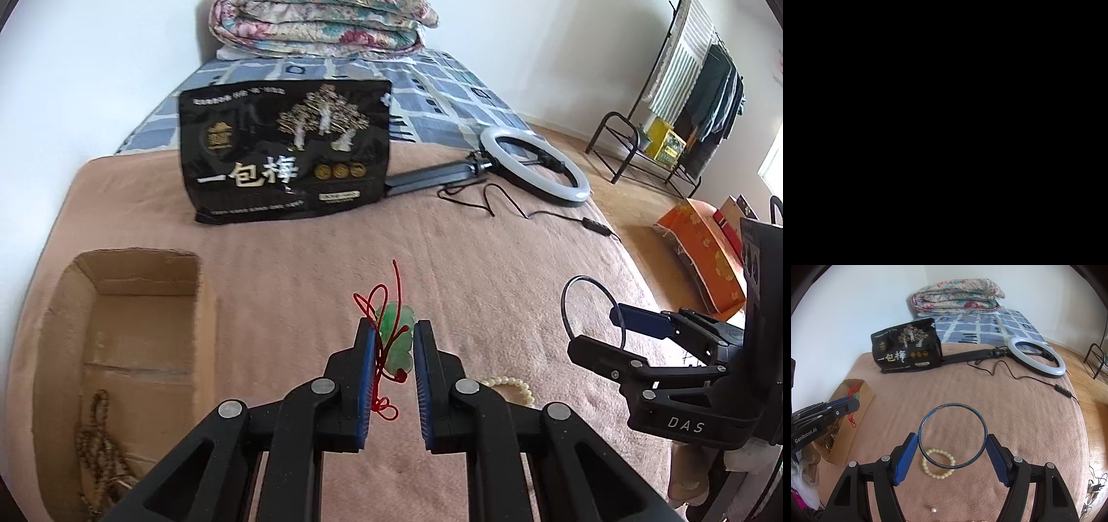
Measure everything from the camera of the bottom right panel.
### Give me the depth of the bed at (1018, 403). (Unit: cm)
25.3 cm from the camera.

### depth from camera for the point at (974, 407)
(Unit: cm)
Roughly 26.3 cm.

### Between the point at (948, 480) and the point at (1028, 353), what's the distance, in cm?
Just about 47.2 cm.

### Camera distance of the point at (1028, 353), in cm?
36.0 cm, roughly.

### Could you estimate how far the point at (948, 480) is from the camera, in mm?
The depth is 182 mm.

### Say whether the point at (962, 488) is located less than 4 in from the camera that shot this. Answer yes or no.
no

